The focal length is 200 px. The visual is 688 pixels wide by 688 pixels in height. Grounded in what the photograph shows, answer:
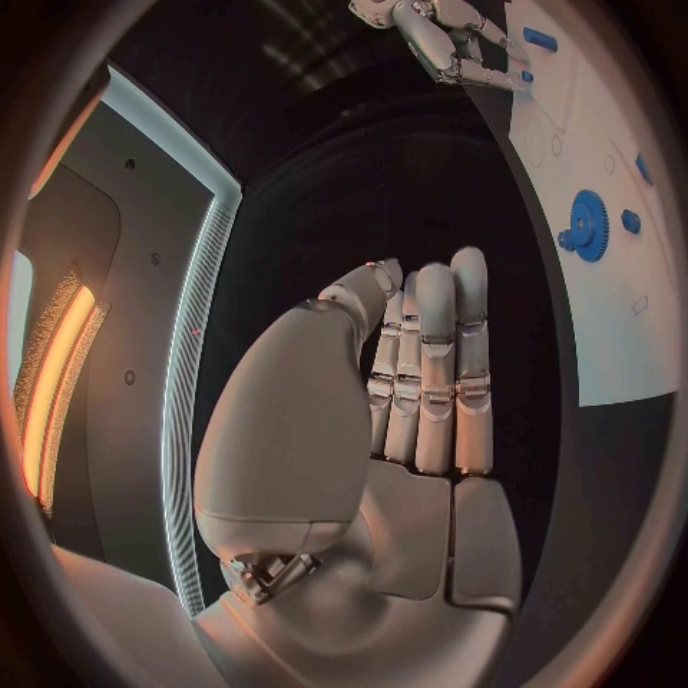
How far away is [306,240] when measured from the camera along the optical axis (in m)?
0.794

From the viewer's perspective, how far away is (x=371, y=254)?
601mm

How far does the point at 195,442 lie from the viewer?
39.28 inches

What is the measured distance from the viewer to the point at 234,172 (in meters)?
1.425

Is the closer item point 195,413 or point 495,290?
point 495,290

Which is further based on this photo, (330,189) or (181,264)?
(181,264)

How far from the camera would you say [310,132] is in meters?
1.061

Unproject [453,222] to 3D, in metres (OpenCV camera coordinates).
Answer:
(0.316, -0.287, 0.480)

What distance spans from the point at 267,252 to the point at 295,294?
1.233 ft

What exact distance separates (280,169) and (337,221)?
0.900m

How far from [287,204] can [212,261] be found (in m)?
0.820

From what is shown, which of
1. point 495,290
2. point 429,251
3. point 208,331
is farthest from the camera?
point 208,331

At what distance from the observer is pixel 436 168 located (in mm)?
541

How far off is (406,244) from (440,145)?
0.415m

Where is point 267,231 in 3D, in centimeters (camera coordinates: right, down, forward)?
(-46.1, -52.7, 100.7)

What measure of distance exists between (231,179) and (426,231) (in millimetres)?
1933

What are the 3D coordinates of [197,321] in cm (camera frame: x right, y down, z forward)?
(-108.3, -13.1, 116.2)

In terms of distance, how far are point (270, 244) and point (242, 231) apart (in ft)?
1.662

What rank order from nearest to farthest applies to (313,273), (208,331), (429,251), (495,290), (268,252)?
(495,290)
(429,251)
(313,273)
(268,252)
(208,331)

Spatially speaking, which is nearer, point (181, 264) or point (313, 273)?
point (313, 273)

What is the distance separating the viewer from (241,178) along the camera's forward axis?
1.472 m

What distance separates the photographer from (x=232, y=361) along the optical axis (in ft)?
2.980

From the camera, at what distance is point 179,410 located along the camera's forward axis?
98.3 centimetres
